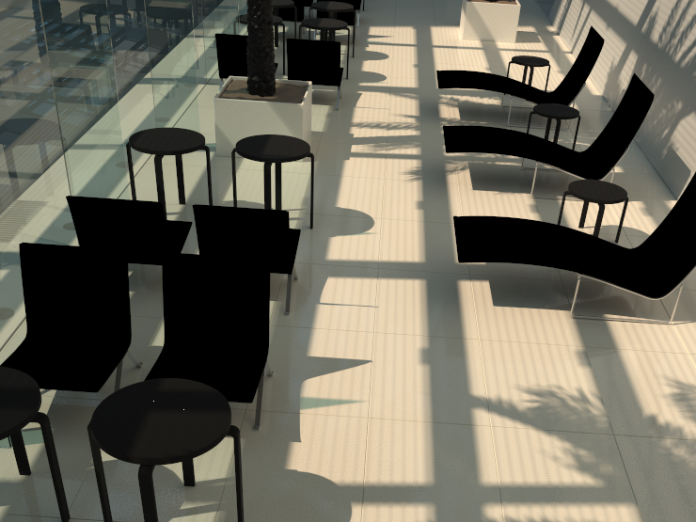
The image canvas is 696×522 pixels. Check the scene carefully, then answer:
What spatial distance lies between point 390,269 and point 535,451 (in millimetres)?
2700

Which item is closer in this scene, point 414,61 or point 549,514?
point 549,514

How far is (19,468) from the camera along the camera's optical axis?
15.4 feet

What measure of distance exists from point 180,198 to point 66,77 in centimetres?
188

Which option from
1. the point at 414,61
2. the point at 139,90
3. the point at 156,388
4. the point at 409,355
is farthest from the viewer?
the point at 414,61

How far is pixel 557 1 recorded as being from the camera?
60.0ft

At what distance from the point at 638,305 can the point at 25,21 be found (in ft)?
17.3

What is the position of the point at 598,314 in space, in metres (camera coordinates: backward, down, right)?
(-6.82, 0.44, 2.09)

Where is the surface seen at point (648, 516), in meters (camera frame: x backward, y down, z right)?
(-4.59, 1.48, 1.77)

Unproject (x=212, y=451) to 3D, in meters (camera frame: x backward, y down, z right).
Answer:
(-4.99, 1.17, -0.85)

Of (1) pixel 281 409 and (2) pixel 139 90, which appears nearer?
(1) pixel 281 409

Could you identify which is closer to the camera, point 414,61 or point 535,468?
point 535,468

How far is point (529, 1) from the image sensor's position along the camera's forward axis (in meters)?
20.6

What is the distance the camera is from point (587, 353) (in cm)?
625

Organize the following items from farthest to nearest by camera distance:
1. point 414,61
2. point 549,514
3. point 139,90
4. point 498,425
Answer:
point 414,61
point 139,90
point 498,425
point 549,514

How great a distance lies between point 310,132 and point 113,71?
4047mm

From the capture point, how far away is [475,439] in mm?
5205

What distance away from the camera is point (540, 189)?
9.41 metres

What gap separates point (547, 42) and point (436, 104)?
530 cm

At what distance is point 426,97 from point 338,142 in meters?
2.60

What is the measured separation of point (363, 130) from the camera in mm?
11033

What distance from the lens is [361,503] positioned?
15.1 feet

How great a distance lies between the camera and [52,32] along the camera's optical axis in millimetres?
6752
